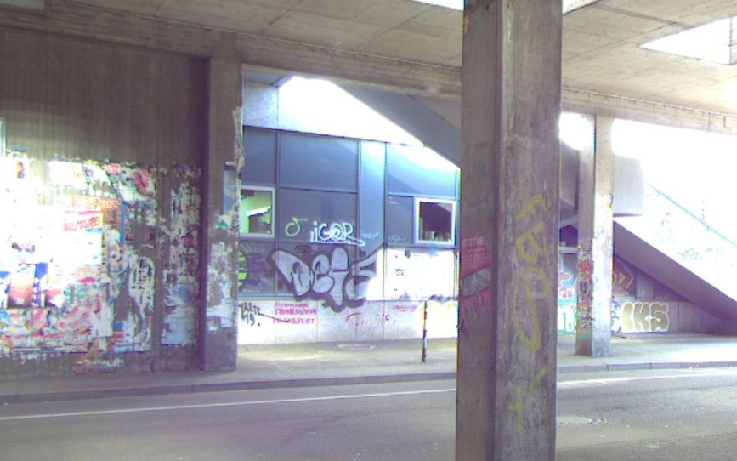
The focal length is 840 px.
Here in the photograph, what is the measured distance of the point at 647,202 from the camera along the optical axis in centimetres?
1831

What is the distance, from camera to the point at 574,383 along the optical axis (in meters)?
11.1

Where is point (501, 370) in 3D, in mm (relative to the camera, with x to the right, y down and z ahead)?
(837, 840, 5150)

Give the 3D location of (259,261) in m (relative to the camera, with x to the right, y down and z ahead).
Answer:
(-2.06, 0.59, 16.84)

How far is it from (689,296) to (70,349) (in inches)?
597

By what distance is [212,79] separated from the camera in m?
12.9

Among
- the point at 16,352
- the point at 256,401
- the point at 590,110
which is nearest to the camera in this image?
the point at 256,401

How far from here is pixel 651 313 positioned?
67.8 ft

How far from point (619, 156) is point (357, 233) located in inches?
219

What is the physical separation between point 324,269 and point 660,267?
331 inches

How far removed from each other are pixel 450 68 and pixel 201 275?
25.7 feet

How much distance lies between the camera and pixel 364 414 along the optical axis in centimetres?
868

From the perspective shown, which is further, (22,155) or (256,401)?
(22,155)

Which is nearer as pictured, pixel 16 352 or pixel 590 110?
pixel 16 352

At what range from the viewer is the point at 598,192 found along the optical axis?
15.6m

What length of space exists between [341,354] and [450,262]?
29.4ft

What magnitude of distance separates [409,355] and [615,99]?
6.26 meters

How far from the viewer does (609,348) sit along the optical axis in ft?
51.1

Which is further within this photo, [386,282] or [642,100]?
[386,282]

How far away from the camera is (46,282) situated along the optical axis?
39.7 ft

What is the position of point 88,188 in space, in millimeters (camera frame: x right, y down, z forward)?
(-3794, -544, 12337)

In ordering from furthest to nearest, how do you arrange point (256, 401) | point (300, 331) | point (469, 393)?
point (300, 331) → point (256, 401) → point (469, 393)

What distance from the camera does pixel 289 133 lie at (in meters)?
17.1
